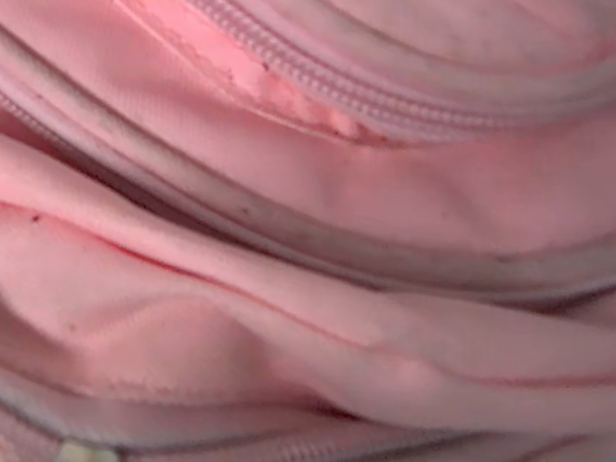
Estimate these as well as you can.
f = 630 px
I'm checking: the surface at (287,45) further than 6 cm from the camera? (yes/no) Yes.
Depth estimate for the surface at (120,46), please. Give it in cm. 9.8
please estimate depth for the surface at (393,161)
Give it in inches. 4.4
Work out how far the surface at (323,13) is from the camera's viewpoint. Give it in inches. 3.9
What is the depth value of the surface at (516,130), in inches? 4.6
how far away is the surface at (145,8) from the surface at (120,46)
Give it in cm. 0.8
